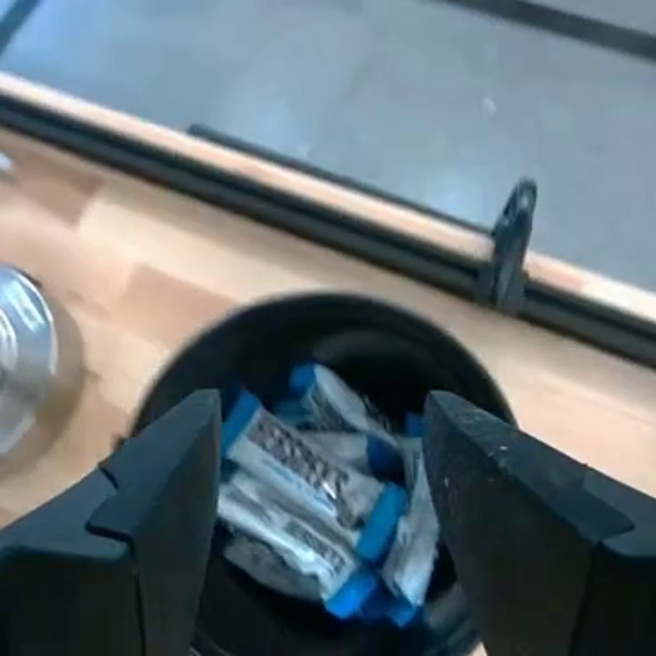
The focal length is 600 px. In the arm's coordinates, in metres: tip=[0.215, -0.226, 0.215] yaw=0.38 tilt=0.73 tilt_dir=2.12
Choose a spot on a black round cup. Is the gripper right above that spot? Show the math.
Black round cup: pixel (376, 343)
Where the gripper would land: (360, 498)
Error right in the picture ≈ 0.011 m
Error up in the picture ≈ 0.067 m
Picture right, in the arm's axes = (cos(yaw), sin(yaw)) = (cos(0.38), sin(0.38)) = (0.929, 0.371)
Picture up, in the arm's axes = (-sin(yaw), cos(yaw)) = (-0.371, 0.929)
Move = error right × picture right + error up × picture up = 0.011 × (0.929, 0.371) + 0.067 × (-0.371, 0.929) = (-0.015, 0.066) m
New position = tip + move = (0.215, -0.226) + (-0.015, 0.066) = (0.200, -0.160) m
Length of the move = √((-0.015)² + 0.066²) = 0.068 m
Lined up (within 0.02 m)? 0.068 ≥ 0.02, so no
